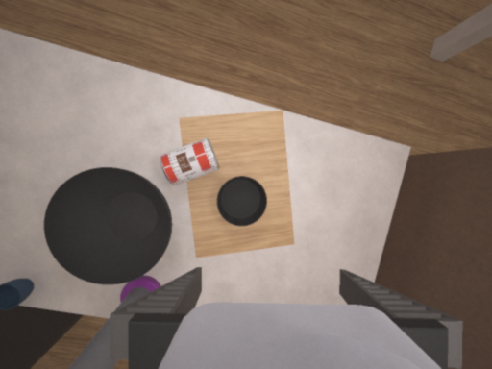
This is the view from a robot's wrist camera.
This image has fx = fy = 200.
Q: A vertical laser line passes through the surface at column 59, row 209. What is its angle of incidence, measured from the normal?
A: Approximately 72°
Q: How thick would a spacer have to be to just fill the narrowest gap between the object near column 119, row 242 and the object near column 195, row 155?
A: Approximately 2.5 centimeters
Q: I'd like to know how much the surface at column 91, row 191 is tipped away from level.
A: Approximately 52°
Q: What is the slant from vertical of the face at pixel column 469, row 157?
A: Approximately 0°
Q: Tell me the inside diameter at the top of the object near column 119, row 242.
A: Approximately 22.6 centimeters
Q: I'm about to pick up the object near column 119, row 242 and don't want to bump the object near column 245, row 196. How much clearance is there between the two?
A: Approximately 9.6 centimeters
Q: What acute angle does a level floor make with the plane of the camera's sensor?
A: Approximately 7°
